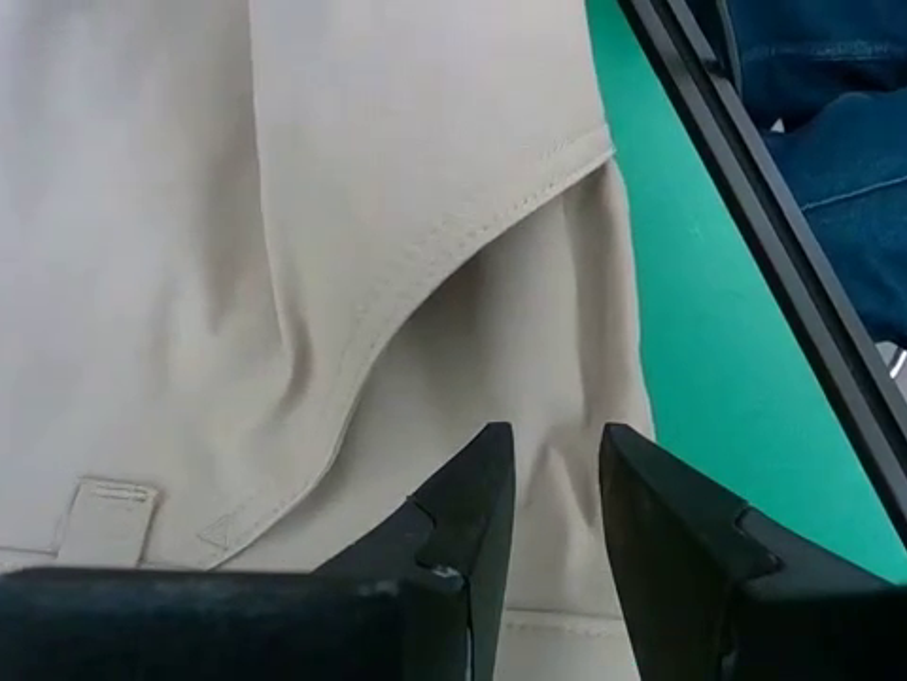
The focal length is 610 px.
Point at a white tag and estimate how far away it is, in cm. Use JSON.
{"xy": [112, 509], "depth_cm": 14.3}
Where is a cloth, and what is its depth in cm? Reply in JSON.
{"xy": [252, 258], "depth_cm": 16.2}
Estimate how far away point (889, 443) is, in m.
0.183
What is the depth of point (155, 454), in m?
0.147
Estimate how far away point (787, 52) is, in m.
0.487
